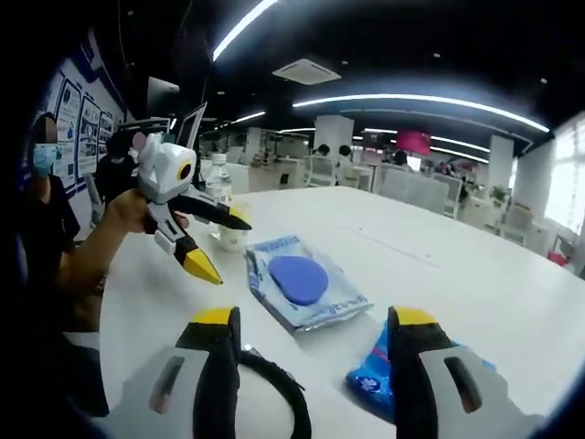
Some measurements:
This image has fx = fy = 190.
Seen from the camera, the surface at (309, 85) lies at a depth of 3.33 m.
Between the surface at (335, 176) and the surface at (320, 210), the more distant from the lens is the surface at (335, 176).
The Euclidean distance from the surface at (343, 379) to the surface at (175, 261) measures 0.32 m.
The surface at (288, 62) and the surface at (303, 311) are 3.63 m apart.
In this image, the depth of the surface at (175, 261) is roughly 0.28 m.
